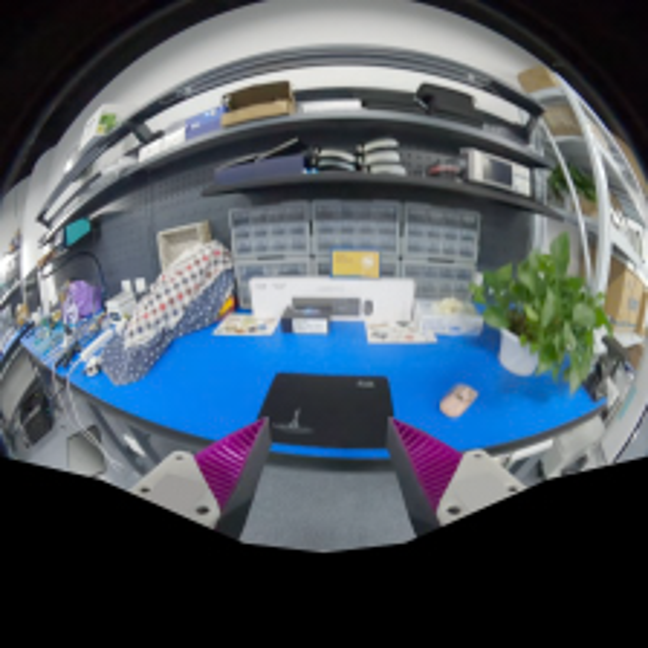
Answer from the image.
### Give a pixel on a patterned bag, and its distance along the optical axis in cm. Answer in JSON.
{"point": [180, 290], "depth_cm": 75.2}

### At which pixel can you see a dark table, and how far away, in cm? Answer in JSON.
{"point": null, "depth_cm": null}

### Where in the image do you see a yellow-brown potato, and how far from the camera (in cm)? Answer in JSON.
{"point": null, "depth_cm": null}

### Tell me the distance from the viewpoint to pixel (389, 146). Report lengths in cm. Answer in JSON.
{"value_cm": 59.8}

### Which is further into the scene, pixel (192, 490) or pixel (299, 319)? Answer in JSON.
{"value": "pixel (299, 319)"}

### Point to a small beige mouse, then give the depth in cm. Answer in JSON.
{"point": [458, 400], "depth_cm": 45.3}

